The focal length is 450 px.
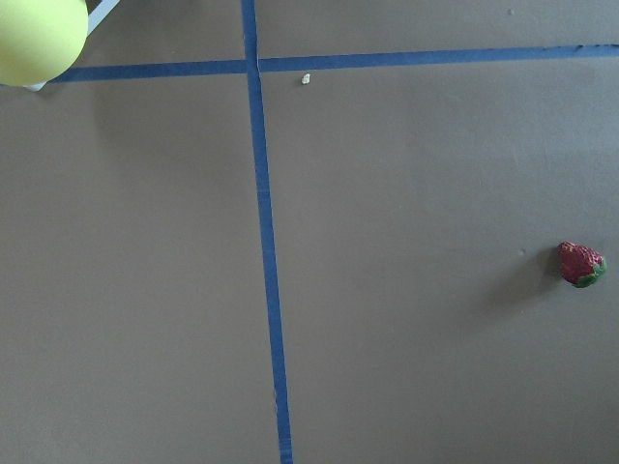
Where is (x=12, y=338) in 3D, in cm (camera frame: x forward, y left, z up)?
(33.2, 22.1, -7.7)

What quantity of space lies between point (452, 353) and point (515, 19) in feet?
0.888

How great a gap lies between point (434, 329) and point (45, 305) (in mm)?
299

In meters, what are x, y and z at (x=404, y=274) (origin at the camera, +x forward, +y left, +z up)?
(0.359, -0.076, -0.031)

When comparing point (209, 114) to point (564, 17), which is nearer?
point (209, 114)

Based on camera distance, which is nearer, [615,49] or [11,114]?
[11,114]

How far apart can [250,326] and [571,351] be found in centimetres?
26.9

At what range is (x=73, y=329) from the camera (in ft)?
1.102

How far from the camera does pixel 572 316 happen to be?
0.376m

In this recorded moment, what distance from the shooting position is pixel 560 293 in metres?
0.373

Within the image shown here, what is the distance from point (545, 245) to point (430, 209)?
10.2 centimetres

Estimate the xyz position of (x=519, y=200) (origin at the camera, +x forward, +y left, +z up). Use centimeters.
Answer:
(36.4, -17.0, 2.8)

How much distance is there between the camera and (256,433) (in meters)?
0.356

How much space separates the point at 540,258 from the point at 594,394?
130 millimetres

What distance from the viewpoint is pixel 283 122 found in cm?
34.1

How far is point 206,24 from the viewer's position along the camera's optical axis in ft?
1.082

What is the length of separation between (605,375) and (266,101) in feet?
1.193

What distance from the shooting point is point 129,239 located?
33.5 cm

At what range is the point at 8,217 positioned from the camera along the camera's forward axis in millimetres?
325

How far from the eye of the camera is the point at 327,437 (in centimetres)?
36.2

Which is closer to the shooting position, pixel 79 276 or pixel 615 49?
pixel 79 276
